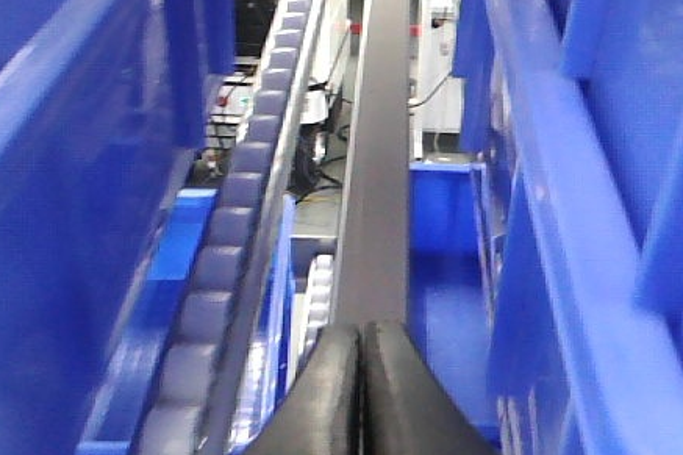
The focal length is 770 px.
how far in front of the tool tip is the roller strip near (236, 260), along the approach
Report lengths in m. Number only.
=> 0.280
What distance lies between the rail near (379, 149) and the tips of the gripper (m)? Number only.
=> 0.388
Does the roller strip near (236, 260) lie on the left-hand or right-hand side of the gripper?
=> left
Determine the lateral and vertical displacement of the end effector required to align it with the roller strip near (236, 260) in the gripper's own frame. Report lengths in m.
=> left: 0.064, down: 0.120
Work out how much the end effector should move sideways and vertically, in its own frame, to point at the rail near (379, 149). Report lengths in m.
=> right: 0.017, down: 0.089
